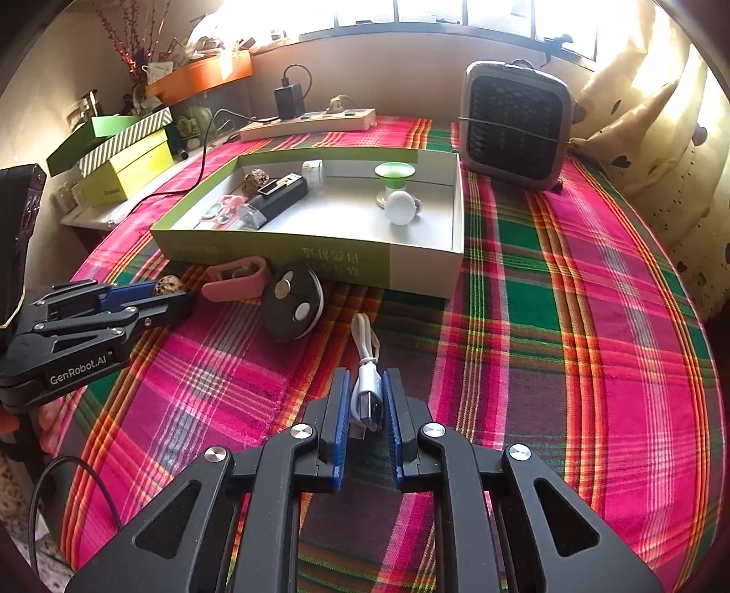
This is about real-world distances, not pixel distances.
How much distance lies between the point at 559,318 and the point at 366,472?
14.1 centimetres

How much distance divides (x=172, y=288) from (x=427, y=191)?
22.1 centimetres

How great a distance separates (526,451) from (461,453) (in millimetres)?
20

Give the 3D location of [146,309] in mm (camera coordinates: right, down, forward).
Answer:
(-128, 2, 130)

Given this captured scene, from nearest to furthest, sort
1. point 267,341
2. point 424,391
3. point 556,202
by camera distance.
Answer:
point 424,391, point 267,341, point 556,202

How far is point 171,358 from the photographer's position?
0.14 meters

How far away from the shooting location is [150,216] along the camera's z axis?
0.28 m

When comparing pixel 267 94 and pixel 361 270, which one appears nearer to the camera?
pixel 361 270

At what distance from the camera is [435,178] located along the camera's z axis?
0.24m

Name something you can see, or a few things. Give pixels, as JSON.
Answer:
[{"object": "coiled white USB cable", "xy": [367, 365]}]

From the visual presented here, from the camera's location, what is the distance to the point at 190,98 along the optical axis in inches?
16.20

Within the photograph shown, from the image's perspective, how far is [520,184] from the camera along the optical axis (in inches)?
9.45

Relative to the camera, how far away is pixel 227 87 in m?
0.46

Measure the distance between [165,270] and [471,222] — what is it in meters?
0.26

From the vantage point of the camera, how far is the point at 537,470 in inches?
2.10

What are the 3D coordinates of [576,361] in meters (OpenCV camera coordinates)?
(0.121, 0.032, 0.124)

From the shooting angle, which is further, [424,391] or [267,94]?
[267,94]

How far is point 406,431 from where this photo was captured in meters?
0.07
